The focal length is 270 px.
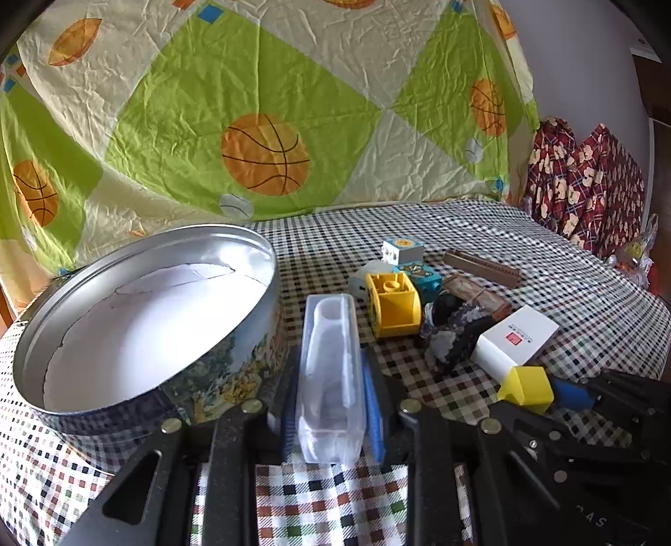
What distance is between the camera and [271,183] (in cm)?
45.9

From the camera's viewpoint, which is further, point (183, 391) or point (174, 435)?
point (183, 391)

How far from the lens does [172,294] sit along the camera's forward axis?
0.267m

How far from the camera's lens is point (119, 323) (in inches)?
8.62

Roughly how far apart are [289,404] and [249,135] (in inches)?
17.61

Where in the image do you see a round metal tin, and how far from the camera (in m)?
(142, 326), 0.217 m

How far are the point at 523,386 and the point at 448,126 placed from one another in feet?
1.887

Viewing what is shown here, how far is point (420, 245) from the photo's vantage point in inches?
11.83

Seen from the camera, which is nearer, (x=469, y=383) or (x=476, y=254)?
(x=469, y=383)

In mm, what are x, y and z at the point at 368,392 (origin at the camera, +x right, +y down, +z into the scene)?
(12, 45, 92)

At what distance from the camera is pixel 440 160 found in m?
0.538

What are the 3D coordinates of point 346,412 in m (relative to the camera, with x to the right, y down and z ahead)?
(0.004, 0.052, 0.090)

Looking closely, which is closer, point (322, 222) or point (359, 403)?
point (359, 403)

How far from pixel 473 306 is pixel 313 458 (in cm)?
16.2

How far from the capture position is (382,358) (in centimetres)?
18.9

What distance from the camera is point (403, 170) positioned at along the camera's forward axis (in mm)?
527

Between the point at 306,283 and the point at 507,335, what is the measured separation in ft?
0.681

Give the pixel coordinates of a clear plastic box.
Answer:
[331, 383]

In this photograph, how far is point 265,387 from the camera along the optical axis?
0.288ft
